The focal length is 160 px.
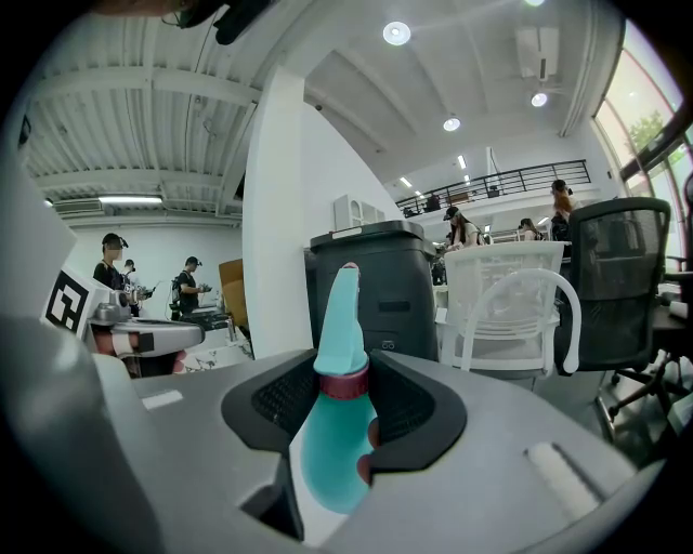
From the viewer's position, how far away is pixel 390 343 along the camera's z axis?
23.85 inches

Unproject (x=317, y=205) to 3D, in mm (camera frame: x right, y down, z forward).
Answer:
(-371, -833, 1924)

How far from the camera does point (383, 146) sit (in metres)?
5.003

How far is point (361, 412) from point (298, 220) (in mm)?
779

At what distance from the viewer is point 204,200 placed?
252.0cm

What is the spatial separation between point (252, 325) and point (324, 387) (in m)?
0.736

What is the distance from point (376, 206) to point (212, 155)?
268.6 cm

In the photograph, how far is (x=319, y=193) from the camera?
1952mm

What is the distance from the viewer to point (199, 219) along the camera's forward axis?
107.59 inches

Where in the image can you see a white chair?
(509, 299)

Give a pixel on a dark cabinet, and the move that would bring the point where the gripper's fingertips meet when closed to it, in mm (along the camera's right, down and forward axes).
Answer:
(373, 287), offset (107, 7, 533)

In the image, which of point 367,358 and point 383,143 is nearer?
point 367,358

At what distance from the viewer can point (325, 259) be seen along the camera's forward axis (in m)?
0.753

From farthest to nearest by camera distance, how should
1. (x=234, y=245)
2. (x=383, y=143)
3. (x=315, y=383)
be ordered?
(x=383, y=143), (x=234, y=245), (x=315, y=383)

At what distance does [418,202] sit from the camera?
5417 millimetres

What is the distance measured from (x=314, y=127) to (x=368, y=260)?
259.8 centimetres

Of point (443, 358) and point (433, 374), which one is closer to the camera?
point (433, 374)

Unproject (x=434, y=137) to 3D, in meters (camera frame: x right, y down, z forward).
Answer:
(2.811, -4.349, 4.029)

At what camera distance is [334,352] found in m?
0.087
